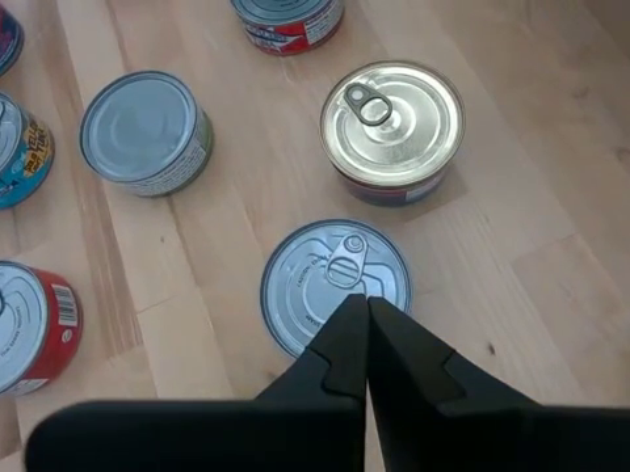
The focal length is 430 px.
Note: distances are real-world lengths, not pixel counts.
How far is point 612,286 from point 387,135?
16.0cm

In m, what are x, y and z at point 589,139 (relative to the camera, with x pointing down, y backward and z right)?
(-0.063, -0.270, 0.180)

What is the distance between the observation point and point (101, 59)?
0.362 metres

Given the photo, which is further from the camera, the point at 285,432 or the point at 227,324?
the point at 227,324

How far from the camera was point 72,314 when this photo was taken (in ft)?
0.936

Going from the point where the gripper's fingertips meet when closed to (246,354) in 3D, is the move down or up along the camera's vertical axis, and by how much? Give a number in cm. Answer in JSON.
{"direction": "down", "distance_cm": 5.6}

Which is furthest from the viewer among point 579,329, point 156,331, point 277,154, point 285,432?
point 277,154

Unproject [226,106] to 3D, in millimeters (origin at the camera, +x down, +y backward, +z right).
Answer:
(-98, -326, -67)

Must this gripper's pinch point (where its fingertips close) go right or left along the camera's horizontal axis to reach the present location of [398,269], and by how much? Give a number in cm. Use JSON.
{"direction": "right", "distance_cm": 3.2}

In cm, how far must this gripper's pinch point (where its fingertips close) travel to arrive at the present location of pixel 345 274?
13.3

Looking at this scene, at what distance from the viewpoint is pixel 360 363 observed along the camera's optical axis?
2.69 inches

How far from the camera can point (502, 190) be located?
27.0 cm

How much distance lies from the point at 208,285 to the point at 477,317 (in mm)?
174

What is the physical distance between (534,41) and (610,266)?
0.551 ft

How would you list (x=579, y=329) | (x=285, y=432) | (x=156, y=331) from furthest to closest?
(x=156, y=331), (x=579, y=329), (x=285, y=432)

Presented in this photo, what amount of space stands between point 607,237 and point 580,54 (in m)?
0.134

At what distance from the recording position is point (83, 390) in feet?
0.920

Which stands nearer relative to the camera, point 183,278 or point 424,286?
point 424,286

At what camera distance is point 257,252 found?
0.287 meters

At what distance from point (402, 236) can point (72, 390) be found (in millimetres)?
238

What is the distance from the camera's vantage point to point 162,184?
0.293 metres

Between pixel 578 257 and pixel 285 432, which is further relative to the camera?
pixel 578 257

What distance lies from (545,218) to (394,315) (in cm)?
21.5

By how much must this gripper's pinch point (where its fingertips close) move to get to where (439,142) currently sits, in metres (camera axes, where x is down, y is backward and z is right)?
(-0.073, -0.133, 0.057)

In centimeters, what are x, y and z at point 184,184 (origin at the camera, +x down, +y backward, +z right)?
(-3.7, -30.5, -9.3)

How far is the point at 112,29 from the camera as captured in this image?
14.56 inches

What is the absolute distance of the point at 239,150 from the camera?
1.027ft
